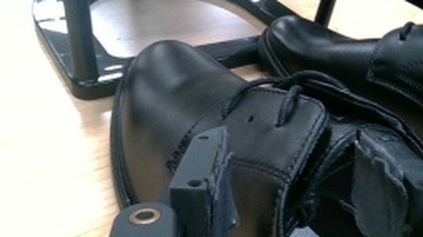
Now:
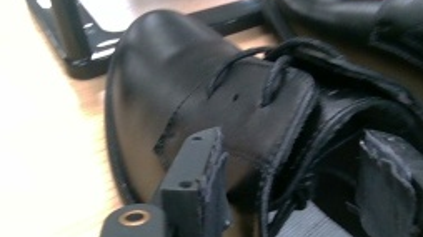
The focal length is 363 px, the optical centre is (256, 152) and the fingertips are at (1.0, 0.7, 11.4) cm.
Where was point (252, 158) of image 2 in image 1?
[270, 170]
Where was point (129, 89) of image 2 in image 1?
[138, 109]
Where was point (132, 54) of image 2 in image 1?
[141, 78]
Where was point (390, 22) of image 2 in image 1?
[385, 61]
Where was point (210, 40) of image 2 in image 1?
[218, 71]
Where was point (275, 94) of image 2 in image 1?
[289, 116]
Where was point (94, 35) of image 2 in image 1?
[101, 60]
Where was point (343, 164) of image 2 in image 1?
[340, 188]
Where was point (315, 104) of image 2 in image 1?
[326, 125]
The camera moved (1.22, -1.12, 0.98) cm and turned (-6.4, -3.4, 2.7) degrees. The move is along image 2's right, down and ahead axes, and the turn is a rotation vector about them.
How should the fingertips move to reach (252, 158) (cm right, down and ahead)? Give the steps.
In image 1: (270, 170)
Lens distortion: small
With the camera's turn undone = (270, 170) rotated by (6.4, 3.4, -2.7) degrees = (292, 128)
Disparity in x = 292 − 252 = 40 px
Pixels from centre = 292 − 256 = 36 px
Depth = (focal length × move right − pixels from centre × move ahead) / disparity = (363 × 1.22 − 36 × 0.98) / 40 = (442.86 − 35.28) / 40 = 407.58 / 40 = 10.2 cm
Right of the camera = (x − centre x) × depth / focal length = (252 − 256) × 10.2 / 363 = -0.1 cm
Down from the camera = (y − centre y) × depth / focal length = (158 − 152) × 10.2 / 363 = 0.2 cm
Offset = (right, down, depth) − fingertips = (-0.1, 0.2, 10.2) − (1.0, 0.7, 11.4) = (-1.1, -0.5, -1.2) cm
Is that point where the fingertips would close? yes
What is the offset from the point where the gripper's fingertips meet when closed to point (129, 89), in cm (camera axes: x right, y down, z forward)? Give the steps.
In image 1: (138, 109)
Lens distortion: small
With the camera's turn undone = (138, 109) rotated by (6.4, 3.4, -2.7) degrees = (157, 73)
Disparity in x = 157 − 129 = 28 px
Pixels from centre = 157 − 256 = -99 px
Depth = (focal length × move right − pixels from centre × move ahead) / disparity = (363 × 1.22 − (-99) × 0.98) / 28 = (442.86 − (-97.02)) / 28 = 539.88 / 28 = 19.3 cm
Right of the camera = (x − centre x) × depth / focal length = (129 − 256) × 19.3 / 363 = -6.8 cm
Down from the camera = (y − centre y) × depth / focal length = (89 − 152) × 19.3 / 363 = -3.3 cm
Offset = (right, down, depth) − fingertips = (-6.8, -3.3, 19.3) − (1.0, 0.7, 11.4) = (-7.8, -4.0, 7.9) cm
Is that point where the fingertips would close? no
